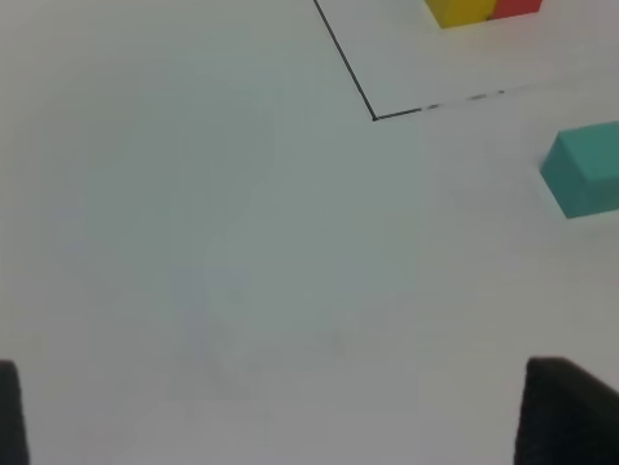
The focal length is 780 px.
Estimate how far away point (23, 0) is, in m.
0.622
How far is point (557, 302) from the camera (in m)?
0.450
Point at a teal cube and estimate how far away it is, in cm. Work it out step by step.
Location: (593, 169)
Opposite edges: (586, 127), (603, 211)
Apparent size = √((603 - 586)² + (211 - 127)²) = 86 px
Physical size ≈ 5.2 cm
Depth = focal length · physical size / apparent size = 780 · 5.2 / 86 = 47.2 cm
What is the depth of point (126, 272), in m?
0.461
